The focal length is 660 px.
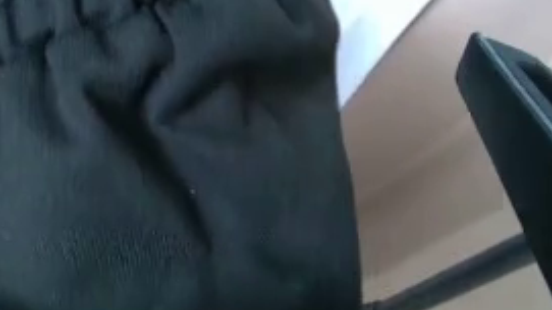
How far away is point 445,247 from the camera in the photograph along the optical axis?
76.7cm

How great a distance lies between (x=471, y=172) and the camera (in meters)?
0.704

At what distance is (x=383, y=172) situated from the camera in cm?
78.9

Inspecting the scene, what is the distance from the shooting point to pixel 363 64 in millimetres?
759

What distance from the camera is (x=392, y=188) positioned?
0.787 metres

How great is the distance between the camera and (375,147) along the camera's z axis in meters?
0.791

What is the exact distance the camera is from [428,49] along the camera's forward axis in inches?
27.64
